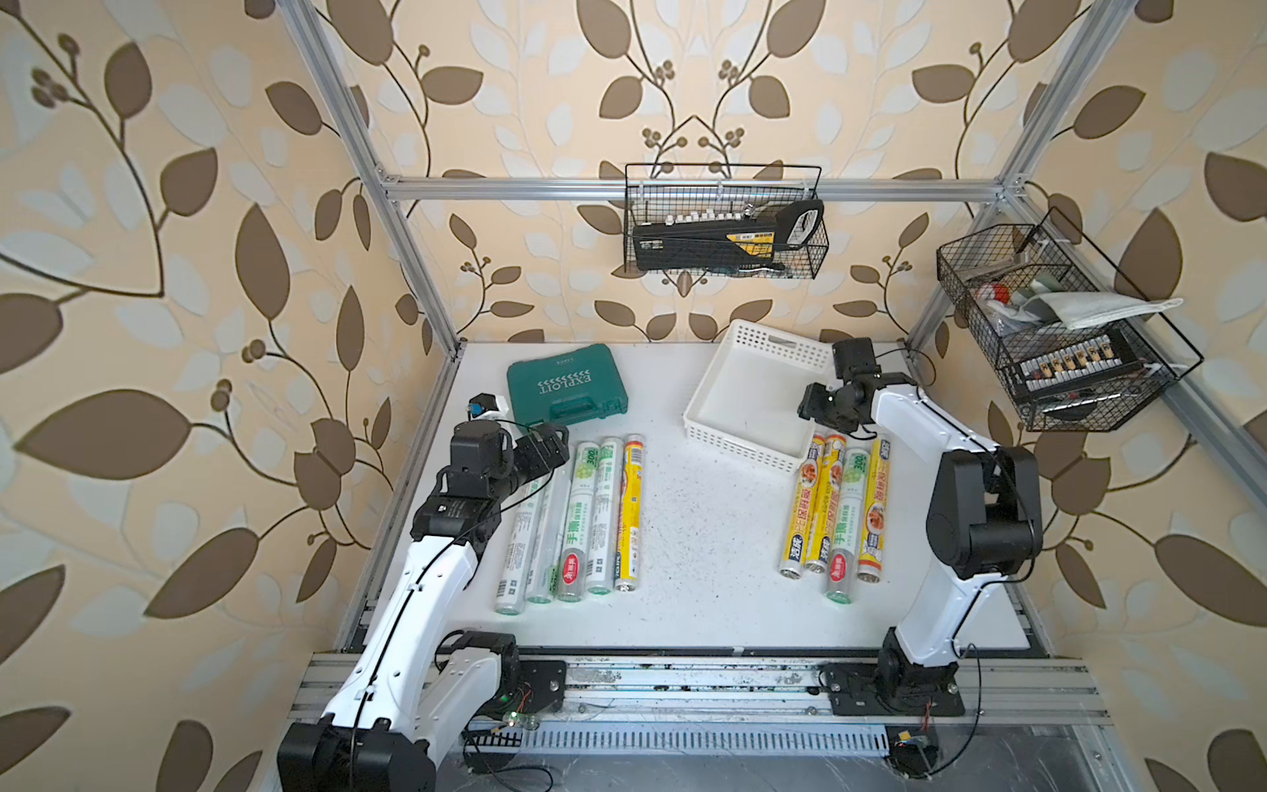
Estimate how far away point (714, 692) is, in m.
0.767
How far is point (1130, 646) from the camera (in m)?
0.707
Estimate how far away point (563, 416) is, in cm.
106.3
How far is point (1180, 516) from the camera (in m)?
0.644
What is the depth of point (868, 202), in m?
0.971
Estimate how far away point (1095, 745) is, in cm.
71.3
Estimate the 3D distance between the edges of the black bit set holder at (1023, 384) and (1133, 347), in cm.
13.0
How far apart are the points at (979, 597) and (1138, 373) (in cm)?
39.0
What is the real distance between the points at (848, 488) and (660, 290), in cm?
59.1
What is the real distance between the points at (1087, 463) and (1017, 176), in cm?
52.4
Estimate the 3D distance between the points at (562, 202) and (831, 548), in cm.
83.4
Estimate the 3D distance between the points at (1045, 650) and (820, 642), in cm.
40.2
